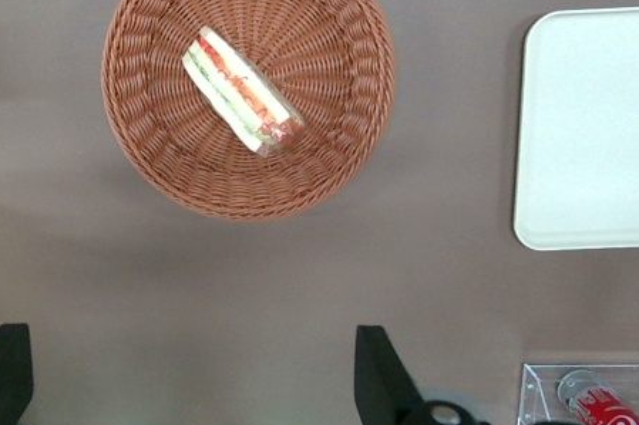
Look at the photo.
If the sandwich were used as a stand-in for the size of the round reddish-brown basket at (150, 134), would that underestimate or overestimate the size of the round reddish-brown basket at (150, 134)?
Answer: Underestimate.
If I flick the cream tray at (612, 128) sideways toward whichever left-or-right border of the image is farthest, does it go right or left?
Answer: Left.
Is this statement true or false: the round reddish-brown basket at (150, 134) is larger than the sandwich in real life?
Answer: True.
